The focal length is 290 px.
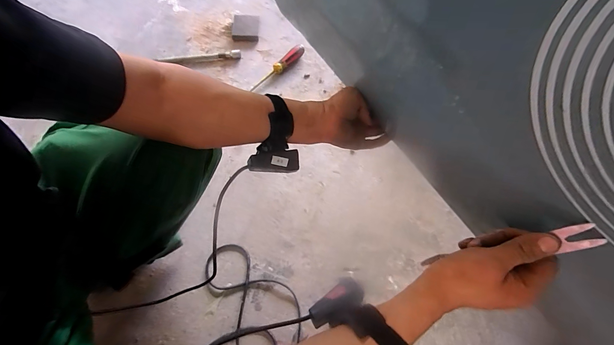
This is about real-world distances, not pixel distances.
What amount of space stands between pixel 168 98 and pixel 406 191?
58.5 centimetres

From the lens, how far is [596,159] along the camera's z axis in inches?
8.82

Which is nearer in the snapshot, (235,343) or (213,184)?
(235,343)

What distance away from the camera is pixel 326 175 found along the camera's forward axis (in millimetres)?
725

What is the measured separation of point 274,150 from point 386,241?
0.405 m

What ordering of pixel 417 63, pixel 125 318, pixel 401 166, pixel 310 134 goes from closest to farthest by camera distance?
pixel 417 63, pixel 310 134, pixel 125 318, pixel 401 166

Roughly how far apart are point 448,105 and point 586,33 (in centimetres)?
14.5

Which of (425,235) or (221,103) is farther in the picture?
(425,235)

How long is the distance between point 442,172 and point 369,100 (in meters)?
0.152

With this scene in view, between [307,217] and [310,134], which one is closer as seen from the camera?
[310,134]

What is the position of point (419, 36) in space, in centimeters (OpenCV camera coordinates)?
(12.1, -14.5, 31.2)

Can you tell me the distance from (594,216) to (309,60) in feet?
2.366

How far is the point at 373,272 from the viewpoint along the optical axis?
643 mm

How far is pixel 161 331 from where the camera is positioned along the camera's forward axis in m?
0.593

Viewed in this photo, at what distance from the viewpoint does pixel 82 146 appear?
367 mm

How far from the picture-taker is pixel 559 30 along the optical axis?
0.638ft

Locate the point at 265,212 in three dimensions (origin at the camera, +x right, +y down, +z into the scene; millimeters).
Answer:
(-100, 95, 688)

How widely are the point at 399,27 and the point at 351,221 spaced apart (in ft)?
1.477

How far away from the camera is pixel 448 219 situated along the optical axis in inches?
27.93

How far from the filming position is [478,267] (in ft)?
0.923

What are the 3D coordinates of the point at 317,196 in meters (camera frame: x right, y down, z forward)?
(0.025, 0.060, 0.705)

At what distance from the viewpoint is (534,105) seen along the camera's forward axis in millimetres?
245

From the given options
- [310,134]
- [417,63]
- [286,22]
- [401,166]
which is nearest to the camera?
[417,63]
